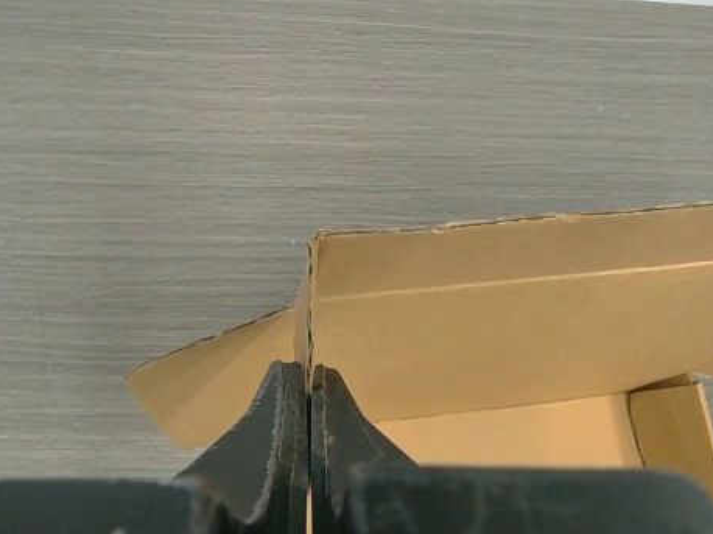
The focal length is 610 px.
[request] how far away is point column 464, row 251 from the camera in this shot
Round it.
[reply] 16 cm
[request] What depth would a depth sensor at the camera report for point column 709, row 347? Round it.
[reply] 32 cm
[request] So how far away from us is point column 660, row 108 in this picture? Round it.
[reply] 52 cm
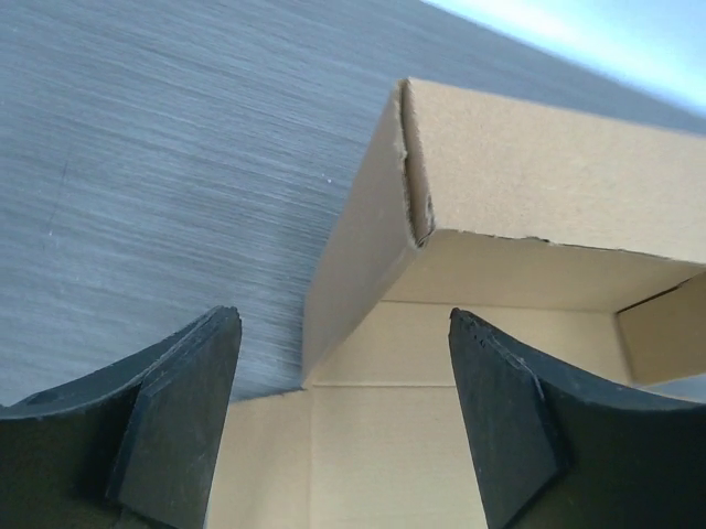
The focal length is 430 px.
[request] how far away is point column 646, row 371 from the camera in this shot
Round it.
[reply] 32 cm
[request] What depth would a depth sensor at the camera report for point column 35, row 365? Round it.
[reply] 24 cm
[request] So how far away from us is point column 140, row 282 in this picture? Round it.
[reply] 26 cm
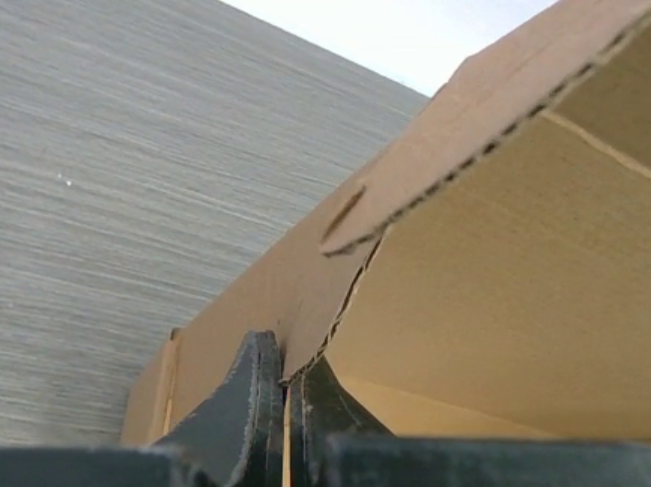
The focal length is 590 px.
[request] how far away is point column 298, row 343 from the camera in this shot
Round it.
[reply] 12 cm
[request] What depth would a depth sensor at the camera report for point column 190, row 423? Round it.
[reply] 9 cm
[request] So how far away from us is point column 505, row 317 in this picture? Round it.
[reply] 20 cm
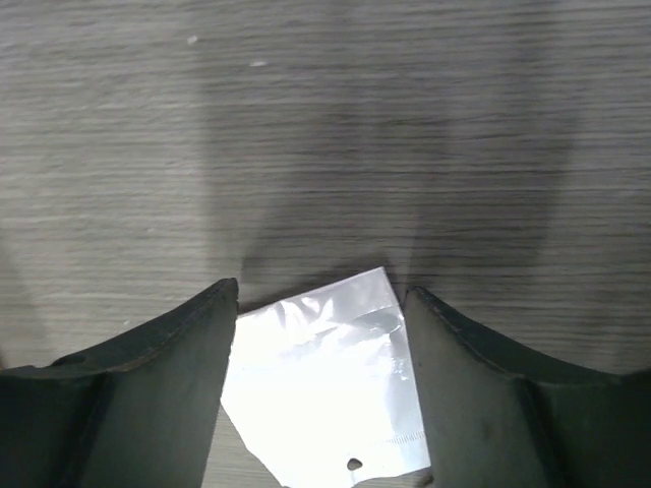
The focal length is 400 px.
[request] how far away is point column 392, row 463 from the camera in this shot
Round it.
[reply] 19 cm
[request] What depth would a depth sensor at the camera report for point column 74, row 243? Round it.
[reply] 16 cm
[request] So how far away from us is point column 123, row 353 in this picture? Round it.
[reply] 8 cm
